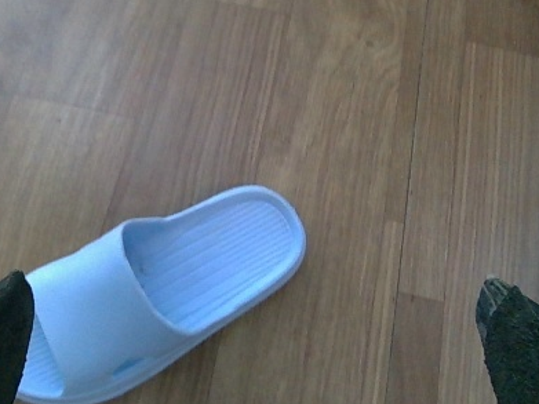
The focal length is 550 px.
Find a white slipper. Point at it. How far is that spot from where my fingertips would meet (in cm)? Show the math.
Where the fingertips would meet: pixel (248, 289), depth ≈ 10.2 cm
White slipper: pixel (126, 305), depth ≈ 35.2 cm
Ahead = object depth - fingertip depth = 35.2 - 10.2 = 25.0 cm
Right of the fingertips ≈ -5.6 cm
Down from the fingertips ≈ 6.3 cm
Distance = sqrt(ahead^2 + right^2 + down^2) = sqrt(25.0^2 + (-5.6)^2 + 6.3^2) = 26.4 cm
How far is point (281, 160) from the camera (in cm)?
46.2
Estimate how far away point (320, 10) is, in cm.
52.2
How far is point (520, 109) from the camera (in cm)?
49.1
